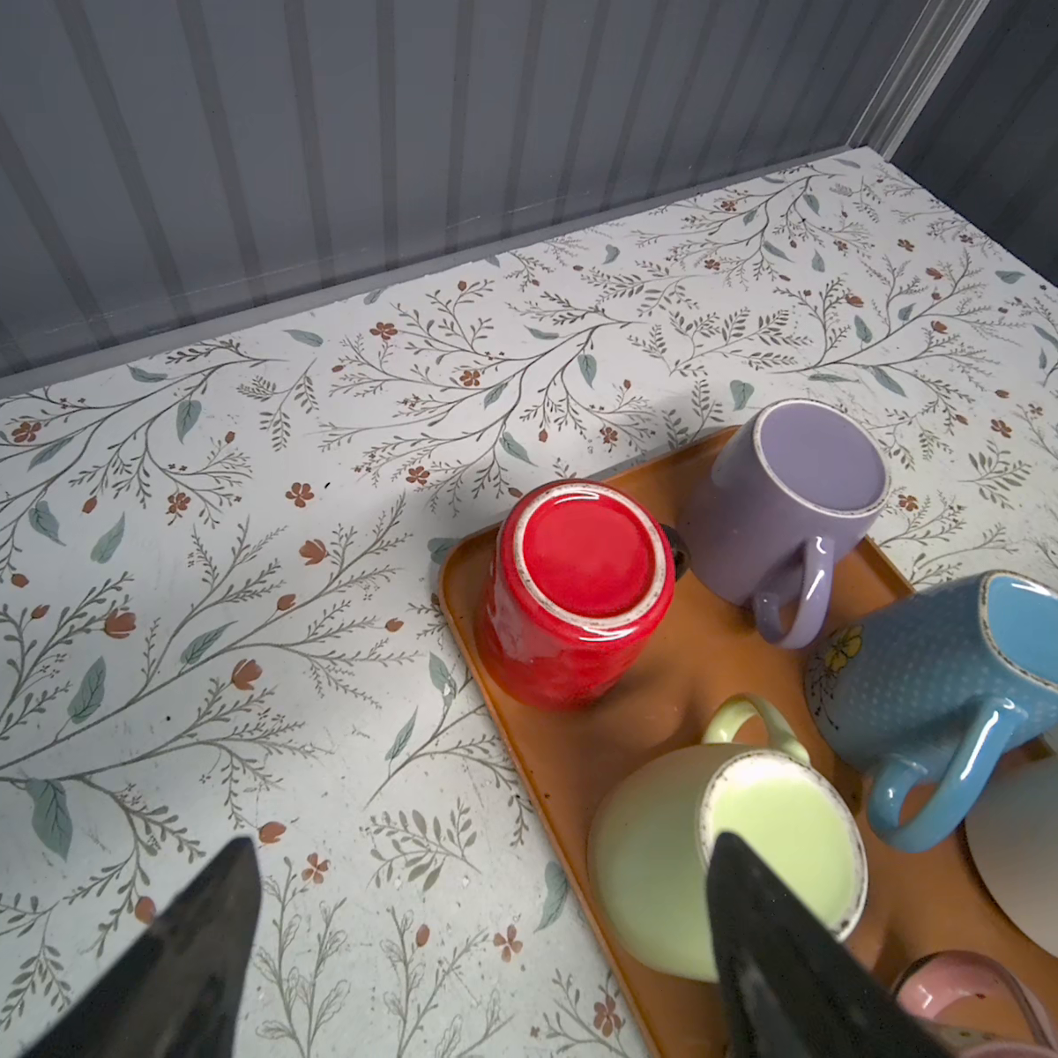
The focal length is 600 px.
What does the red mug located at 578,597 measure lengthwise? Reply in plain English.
The object referred to as the red mug located at 578,597 is roughly 10.9 centimetres long.

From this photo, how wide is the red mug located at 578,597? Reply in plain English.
For the red mug located at 578,597, the width is 7.4 centimetres.

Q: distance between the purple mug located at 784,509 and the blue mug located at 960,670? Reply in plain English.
A string stretched from the purple mug located at 784,509 to the blue mug located at 960,670 would measure 9.5 centimetres.

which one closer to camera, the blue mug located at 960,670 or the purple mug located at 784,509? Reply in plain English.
Between the blue mug located at 960,670 and the purple mug located at 784,509, the lens is nearest to the blue mug.

